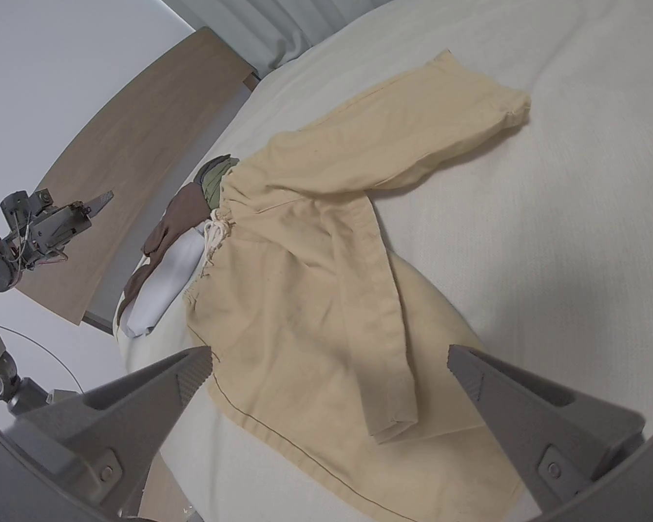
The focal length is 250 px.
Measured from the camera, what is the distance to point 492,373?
0.065 m

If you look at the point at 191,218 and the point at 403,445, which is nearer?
the point at 403,445

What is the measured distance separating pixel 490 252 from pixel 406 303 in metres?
0.065

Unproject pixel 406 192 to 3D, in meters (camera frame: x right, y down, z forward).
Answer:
(0.070, -0.059, 0.209)

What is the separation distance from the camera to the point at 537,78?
15.7 centimetres

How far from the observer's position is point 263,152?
17.39 inches

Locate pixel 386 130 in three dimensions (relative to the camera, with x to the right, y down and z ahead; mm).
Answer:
(68, -144, 255)

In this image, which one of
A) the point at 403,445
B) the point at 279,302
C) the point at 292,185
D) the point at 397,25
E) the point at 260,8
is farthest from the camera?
the point at 260,8

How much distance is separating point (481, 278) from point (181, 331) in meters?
0.406

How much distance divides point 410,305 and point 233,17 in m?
1.484

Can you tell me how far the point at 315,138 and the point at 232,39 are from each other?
122.1 cm

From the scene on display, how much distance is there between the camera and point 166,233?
54.5 centimetres

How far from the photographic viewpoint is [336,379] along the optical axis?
17.8 cm

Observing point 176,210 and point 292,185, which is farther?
point 176,210

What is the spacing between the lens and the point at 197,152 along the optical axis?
0.998 meters

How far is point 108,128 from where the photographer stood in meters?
0.719

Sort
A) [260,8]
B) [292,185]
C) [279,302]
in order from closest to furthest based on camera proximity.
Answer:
[279,302], [292,185], [260,8]

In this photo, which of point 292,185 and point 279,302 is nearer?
point 279,302

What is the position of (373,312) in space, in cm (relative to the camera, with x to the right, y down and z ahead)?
(3.1, 3.5, 16.8)

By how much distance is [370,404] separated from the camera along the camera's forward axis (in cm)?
14.5

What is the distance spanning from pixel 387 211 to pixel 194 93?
4.090 feet

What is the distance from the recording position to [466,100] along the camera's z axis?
192mm

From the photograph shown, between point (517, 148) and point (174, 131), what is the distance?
1213 mm
